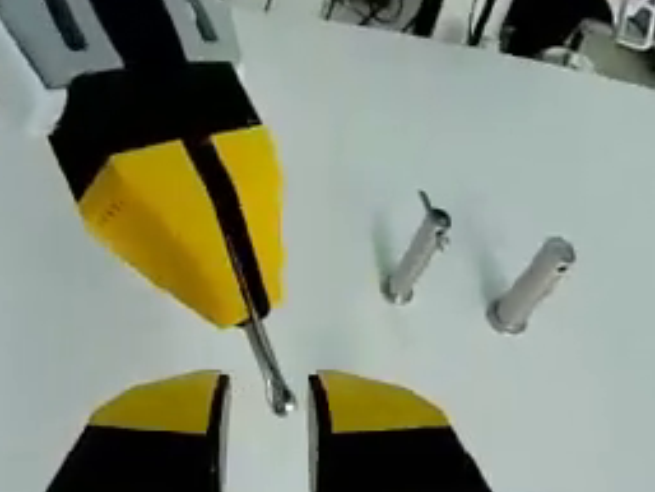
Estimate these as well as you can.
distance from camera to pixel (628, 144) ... 521 millimetres
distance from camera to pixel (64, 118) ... 111 millimetres
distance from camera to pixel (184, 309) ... 262 millimetres
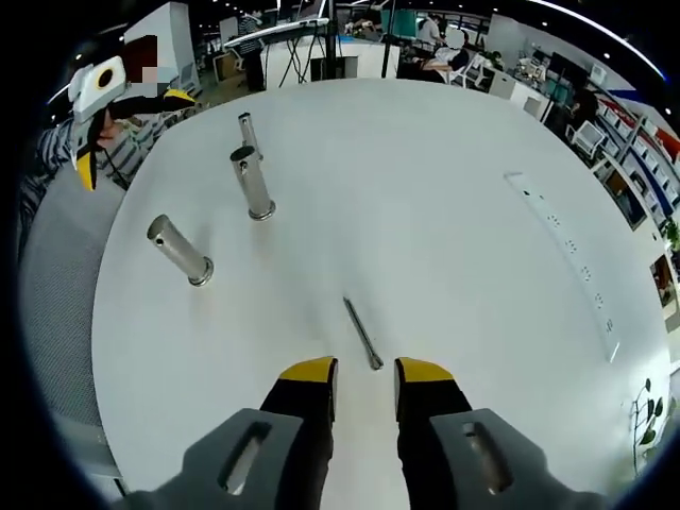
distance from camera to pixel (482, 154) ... 266 millimetres
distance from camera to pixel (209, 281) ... 152 millimetres
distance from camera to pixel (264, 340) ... 134 millimetres
